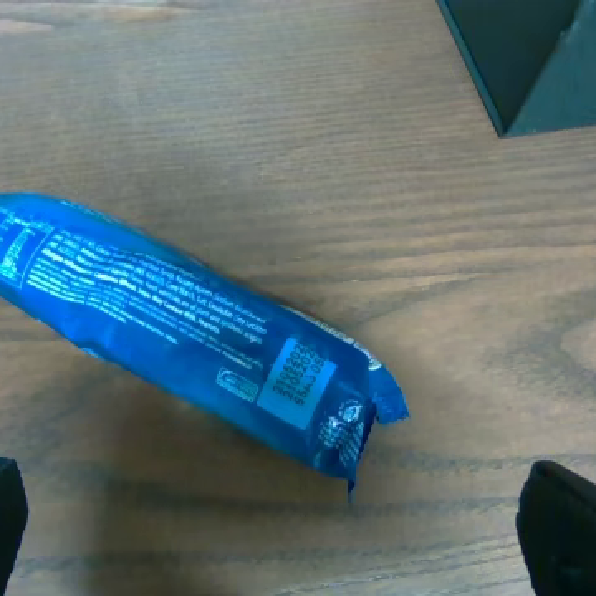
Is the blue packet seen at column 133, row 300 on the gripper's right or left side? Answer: left
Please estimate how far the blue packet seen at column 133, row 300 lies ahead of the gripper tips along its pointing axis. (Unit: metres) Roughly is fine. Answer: 0.09
